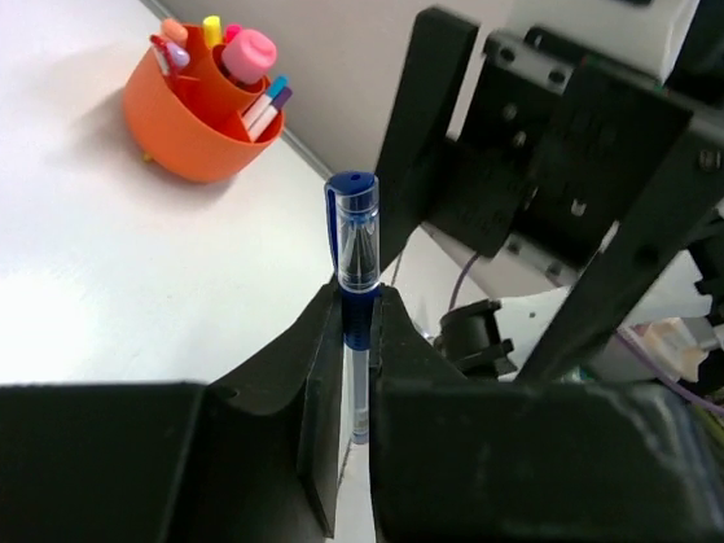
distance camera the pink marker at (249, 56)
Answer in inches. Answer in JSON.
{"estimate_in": 18.7}
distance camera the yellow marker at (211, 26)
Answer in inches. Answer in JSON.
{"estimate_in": 20.2}
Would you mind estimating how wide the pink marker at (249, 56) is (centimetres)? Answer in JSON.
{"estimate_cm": 5.1}
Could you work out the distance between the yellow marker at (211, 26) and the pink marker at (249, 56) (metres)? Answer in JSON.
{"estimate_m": 0.077}
